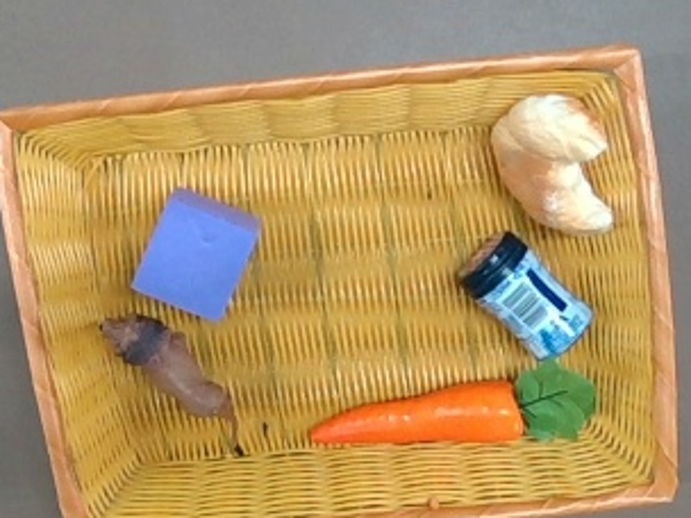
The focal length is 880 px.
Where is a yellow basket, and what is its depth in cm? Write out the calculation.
Pixel: (39, 326)
Edges: (25, 339), (669, 270)
Size in pixels = √((669 − 25)² + (339 − 270)²) = 648 px
True size ≈ 39.4 cm
Distance from the camera = focal length × true size / size in pixels = 880 × 39.4 / 648 = 53.5 cm
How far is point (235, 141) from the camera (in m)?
0.574
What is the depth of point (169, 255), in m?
0.534
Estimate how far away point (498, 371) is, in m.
0.596
